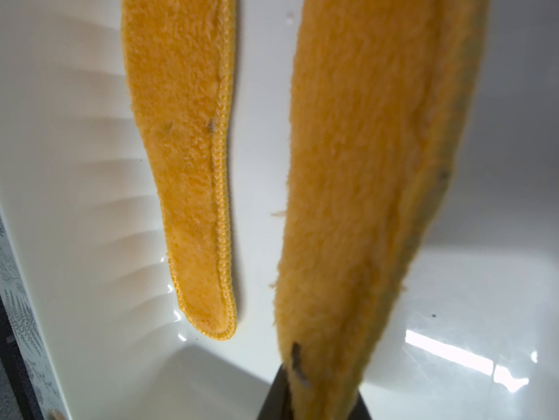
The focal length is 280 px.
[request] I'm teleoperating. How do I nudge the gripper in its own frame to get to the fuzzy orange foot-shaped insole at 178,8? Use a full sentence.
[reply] Relative to the jaws and in their own frame, the fuzzy orange foot-shaped insole at 178,8 is 61 millimeters left, 110 millimeters up and 91 millimeters forward.
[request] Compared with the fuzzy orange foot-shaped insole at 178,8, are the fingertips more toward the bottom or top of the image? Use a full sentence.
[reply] The fingertips are closer to the bottom edge than the fuzzy orange foot-shaped insole at 178,8.
